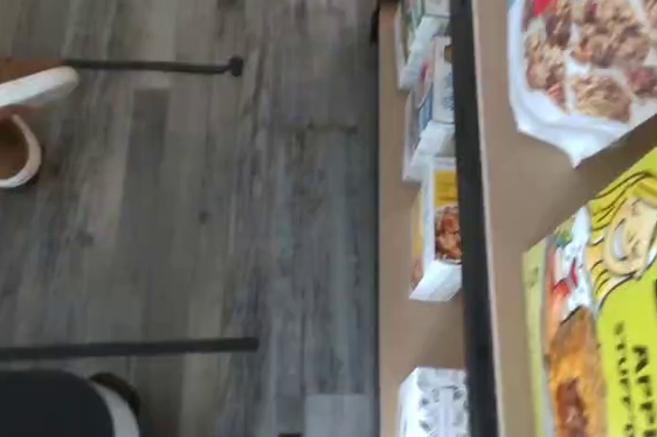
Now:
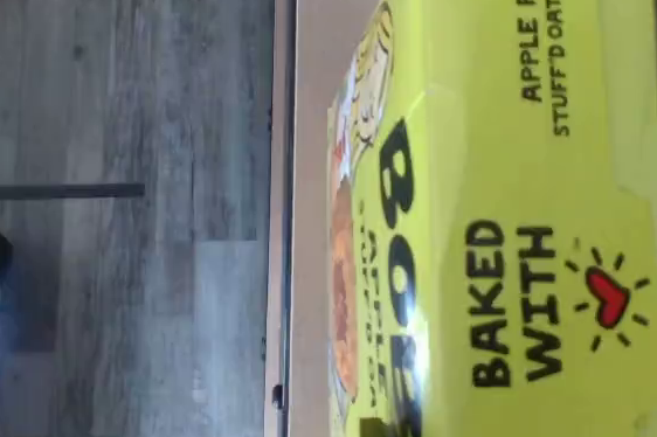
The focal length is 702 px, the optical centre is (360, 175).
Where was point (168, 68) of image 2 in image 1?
[282, 228]
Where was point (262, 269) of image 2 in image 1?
[371, 424]
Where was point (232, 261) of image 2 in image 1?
[341, 415]
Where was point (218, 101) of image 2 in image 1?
[326, 257]
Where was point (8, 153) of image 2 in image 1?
[137, 310]
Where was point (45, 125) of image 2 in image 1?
[170, 283]
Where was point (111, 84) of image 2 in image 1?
[231, 244]
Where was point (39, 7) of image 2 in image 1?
[170, 178]
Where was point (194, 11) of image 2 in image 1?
[305, 176]
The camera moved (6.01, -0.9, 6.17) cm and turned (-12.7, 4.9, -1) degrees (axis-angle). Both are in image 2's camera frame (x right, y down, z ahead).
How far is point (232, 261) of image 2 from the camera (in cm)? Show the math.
Same point in image 1: (341, 415)
Lens distortion: small
With the camera's turn undone = (341, 415) rotated by (12.7, -4.9, 1) degrees = (280, 251)
Disparity in x = 280 - 232 = 48 px
Pixels from centre = 280 - 360 = -80 px
Depth = (focal length * move right - pixels from centre * move ahead) / disparity = (702 * 6.01 - (-80) * 6.17) / 48 = (4219.02 - (-493.6)) / 48 = 4712.62 / 48 = 98.2 cm
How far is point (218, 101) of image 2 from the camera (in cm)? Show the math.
Same point in image 1: (326, 257)
Lens distortion: small
With the camera's turn undone = (326, 257) rotated by (12.7, -4.9, 1) degrees = (265, 100)
Disparity in x = 265 - 218 = 47 px
Pixels from centre = 265 - 360 = -95 px
Depth = (focal length * move right - pixels from centre * move ahead) / disparity = (702 * 6.01 - (-95) * 6.17) / 47 = (4219.02 - (-586.15)) / 47 = 4805.17 / 47 = 102.2 cm
